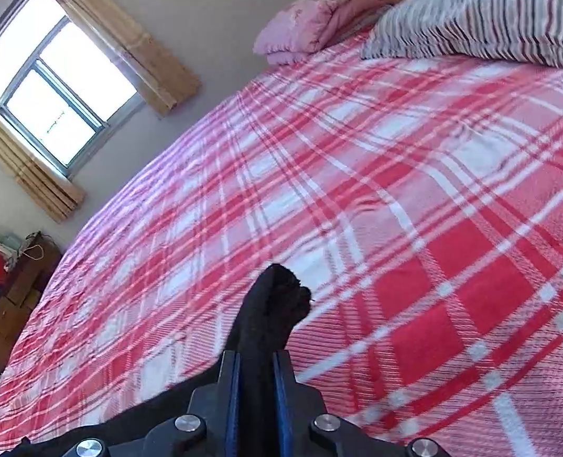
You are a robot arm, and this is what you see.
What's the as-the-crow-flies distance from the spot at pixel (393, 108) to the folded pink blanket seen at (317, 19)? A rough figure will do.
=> A string stretched from the spot at pixel (393, 108) to the folded pink blanket seen at (317, 19) would measure 0.8 m.
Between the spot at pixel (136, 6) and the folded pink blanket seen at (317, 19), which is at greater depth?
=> As for the spot at pixel (136, 6) and the folded pink blanket seen at (317, 19), the farther away is the spot at pixel (136, 6).
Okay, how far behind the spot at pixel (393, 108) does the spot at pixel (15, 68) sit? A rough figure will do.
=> Behind the spot at pixel (393, 108), at a greater camera distance, sits the spot at pixel (15, 68), by 1.3 m.
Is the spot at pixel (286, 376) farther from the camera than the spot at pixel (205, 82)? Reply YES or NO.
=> NO
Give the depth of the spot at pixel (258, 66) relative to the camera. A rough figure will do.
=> The distance from the camera to the spot at pixel (258, 66) is 2.1 m.
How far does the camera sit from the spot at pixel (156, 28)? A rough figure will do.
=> The camera is separated from the spot at pixel (156, 28) by 1.8 m.
